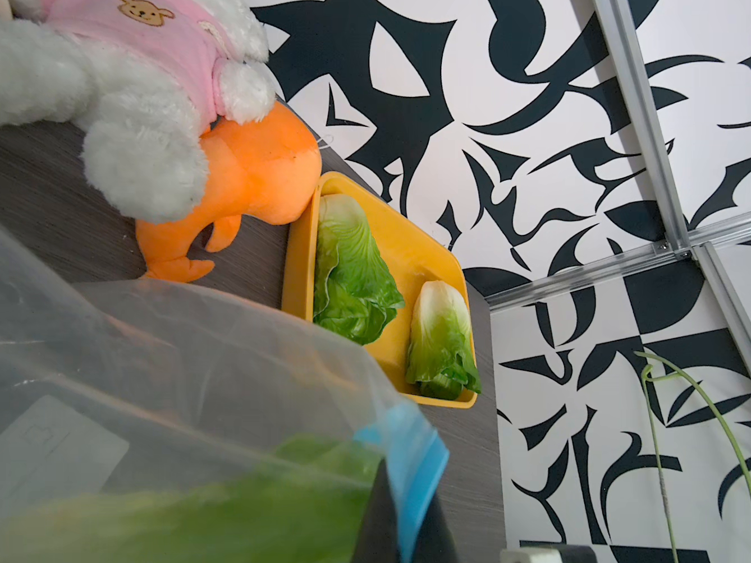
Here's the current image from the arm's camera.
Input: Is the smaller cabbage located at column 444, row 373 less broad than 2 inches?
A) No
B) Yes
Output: A
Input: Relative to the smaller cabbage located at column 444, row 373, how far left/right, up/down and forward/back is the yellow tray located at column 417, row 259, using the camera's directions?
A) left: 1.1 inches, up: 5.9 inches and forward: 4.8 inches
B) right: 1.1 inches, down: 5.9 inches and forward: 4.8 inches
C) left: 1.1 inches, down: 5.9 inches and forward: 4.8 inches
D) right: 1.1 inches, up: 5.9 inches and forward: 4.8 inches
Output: A
